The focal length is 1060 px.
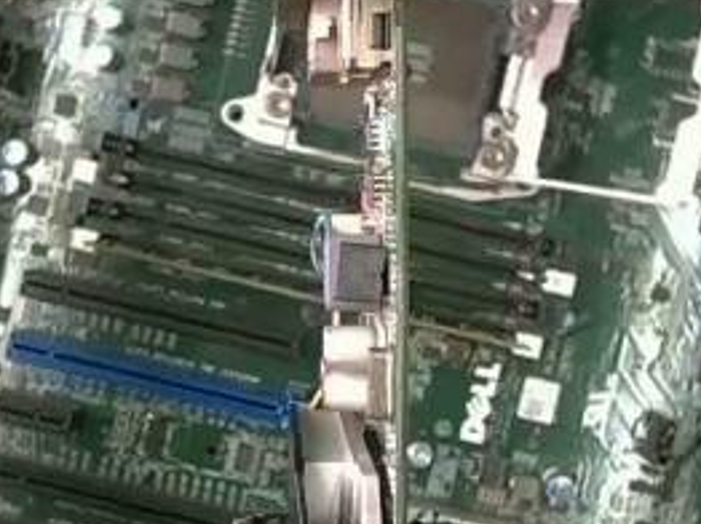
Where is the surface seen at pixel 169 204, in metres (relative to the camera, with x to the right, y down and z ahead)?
(-0.058, -0.018, 0.333)

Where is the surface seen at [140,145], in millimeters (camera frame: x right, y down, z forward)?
(-66, -37, 329)

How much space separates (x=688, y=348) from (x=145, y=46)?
0.198 m

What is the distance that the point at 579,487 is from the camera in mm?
343

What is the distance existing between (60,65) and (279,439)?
0.139 meters

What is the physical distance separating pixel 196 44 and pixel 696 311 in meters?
0.181

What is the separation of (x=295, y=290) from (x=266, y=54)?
0.075 meters

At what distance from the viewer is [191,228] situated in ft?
1.089

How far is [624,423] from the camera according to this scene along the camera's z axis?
34.2 cm

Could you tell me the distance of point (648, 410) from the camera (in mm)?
343

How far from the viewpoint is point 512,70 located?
330mm

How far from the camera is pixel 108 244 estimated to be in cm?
31.7

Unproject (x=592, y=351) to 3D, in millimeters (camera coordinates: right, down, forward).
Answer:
(77, 29, 341)

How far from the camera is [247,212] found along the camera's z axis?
331 millimetres

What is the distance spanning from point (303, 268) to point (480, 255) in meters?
0.056

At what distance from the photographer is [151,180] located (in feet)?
1.083

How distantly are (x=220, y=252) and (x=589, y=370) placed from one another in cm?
12.3

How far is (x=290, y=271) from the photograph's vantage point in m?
0.335
